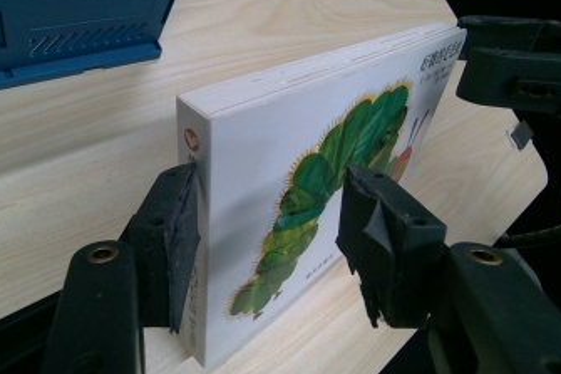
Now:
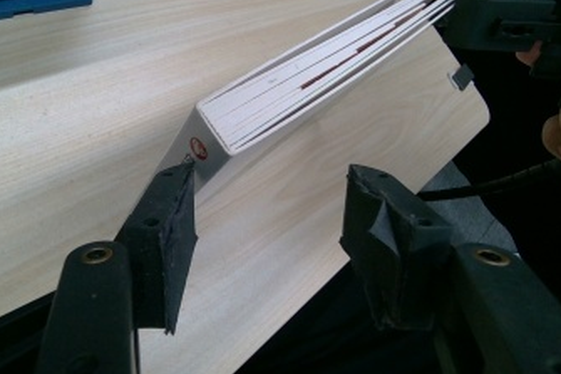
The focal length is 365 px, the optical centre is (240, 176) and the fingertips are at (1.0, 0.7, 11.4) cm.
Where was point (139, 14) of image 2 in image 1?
[206, 68]
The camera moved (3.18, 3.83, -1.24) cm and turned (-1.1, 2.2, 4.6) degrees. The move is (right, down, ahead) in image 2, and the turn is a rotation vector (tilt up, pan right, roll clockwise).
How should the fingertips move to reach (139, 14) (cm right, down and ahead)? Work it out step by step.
Match in image 1: (206, 68)
Lens distortion: small
Corrected for the turn = (206, 68) rotated by (1.1, -2.2, -4.6) degrees = (183, 63)
Disparity in y = 63 - 14 = 49 px
Pixels from centre = 63 - 176 = -113 px
Depth = (focal length · move down - pixels from centre · move ahead) / disparity = (365 · 3.83 - (-113) · (-1.24)) / 49 = (1397.95 - 140.12) / 49 = 1257.83 / 49 = 25.7 cm
Right of the camera = (x - centre x) · depth / focal length = (139 - 240) · 25.7 / 365 = -7.1 cm
Down from the camera = (y - centre y) · depth / focal length = (14 - 176) · 25.7 / 365 = -11.4 cm
Offset = (right, down, depth) - fingertips = (-7.1, -11.4, 25.7) - (1.0, 0.7, 11.4) = (-8.1, -12.1, 14.3) cm
Is that point where the fingertips would close? no
